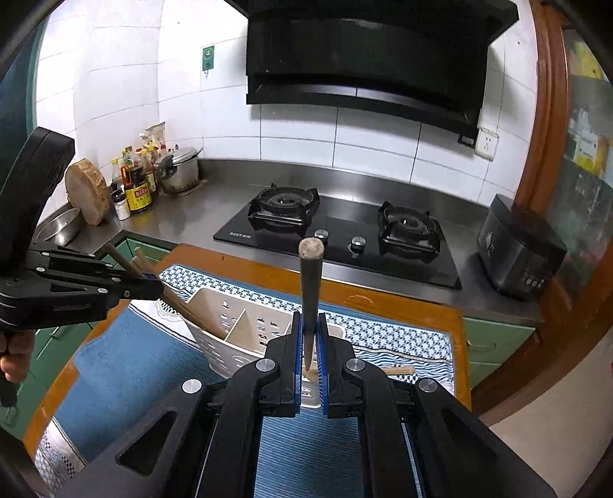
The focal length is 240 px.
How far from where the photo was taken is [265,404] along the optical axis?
0.216 feet

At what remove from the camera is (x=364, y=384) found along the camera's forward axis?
0.228ft

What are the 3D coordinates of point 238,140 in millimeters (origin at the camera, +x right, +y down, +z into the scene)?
(-304, -550, 947)

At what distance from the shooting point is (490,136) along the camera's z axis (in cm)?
61.4

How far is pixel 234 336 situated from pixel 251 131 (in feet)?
3.034

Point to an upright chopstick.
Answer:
(311, 283)

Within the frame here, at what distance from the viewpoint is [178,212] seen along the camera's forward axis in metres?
0.823

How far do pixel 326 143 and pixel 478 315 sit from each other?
0.816 meters

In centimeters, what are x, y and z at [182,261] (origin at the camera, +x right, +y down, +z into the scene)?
(-32.7, 0.0, 56.8)

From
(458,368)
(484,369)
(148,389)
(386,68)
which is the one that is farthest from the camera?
(484,369)

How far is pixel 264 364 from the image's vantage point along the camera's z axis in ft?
0.259

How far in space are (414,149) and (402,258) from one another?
0.465 metres

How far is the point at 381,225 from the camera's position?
2.473 ft

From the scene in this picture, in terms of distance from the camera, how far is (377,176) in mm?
874

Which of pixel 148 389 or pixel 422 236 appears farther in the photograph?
pixel 422 236

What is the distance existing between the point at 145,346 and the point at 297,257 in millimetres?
430

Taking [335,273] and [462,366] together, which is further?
[335,273]

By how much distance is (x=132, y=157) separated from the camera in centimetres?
72.8
